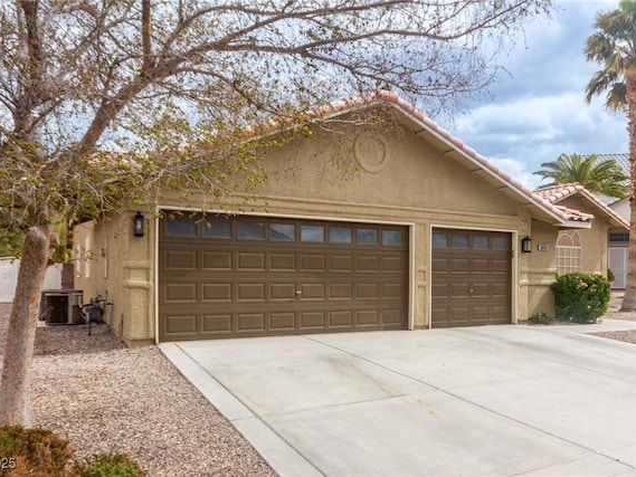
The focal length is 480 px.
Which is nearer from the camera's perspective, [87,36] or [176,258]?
[87,36]

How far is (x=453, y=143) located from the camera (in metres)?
10.6

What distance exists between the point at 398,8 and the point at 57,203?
3.90 meters

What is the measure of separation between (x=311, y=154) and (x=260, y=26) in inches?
188

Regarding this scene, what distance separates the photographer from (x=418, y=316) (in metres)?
11.0

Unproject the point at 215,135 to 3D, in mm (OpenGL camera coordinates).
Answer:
(-1105, 1105, -5116)

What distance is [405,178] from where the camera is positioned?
423 inches

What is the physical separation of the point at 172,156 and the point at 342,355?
472 cm

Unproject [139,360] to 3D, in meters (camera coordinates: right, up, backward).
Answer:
(-2.82, -1.92, -7.49)

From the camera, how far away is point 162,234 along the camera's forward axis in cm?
861

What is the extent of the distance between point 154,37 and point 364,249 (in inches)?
267

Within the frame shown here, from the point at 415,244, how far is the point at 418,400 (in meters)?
5.51

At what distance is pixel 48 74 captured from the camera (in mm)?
4063

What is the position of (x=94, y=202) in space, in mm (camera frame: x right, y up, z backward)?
(-1848, 296, -3921)

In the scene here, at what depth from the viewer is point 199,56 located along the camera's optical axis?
478 cm

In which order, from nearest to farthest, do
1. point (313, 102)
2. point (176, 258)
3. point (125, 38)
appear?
point (125, 38), point (313, 102), point (176, 258)

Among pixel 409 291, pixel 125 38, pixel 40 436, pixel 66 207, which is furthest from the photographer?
pixel 409 291

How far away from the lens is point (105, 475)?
2.88 meters

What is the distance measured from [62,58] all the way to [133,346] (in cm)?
552

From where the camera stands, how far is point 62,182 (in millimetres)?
3660

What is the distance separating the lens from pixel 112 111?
431cm

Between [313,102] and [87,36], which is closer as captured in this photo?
[87,36]
